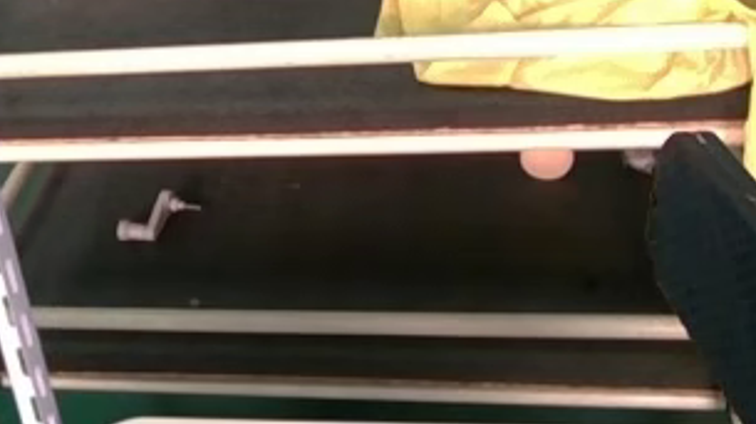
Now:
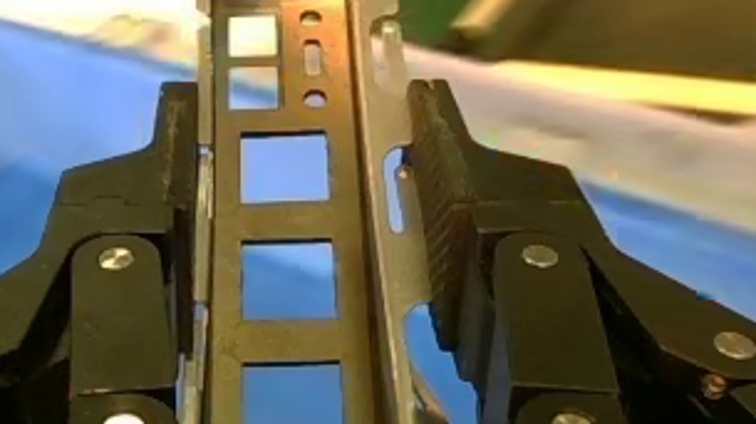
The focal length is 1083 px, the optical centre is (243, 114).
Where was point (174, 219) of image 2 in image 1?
moved
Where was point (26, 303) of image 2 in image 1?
on the gripper
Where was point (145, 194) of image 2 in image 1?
moved
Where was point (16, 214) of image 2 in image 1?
out of view
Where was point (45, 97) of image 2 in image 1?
out of view
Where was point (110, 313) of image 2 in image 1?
on the gripper
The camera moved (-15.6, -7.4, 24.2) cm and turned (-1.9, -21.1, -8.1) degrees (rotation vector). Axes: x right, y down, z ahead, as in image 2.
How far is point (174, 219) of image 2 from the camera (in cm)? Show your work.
Same point in image 1: it moved, so can't triangulate
Estimated depth: about 13.1 cm
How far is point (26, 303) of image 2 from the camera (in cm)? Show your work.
Same point in image 1: it moves with the camera, so can't triangulate
Estimated depth: about 11.4 cm
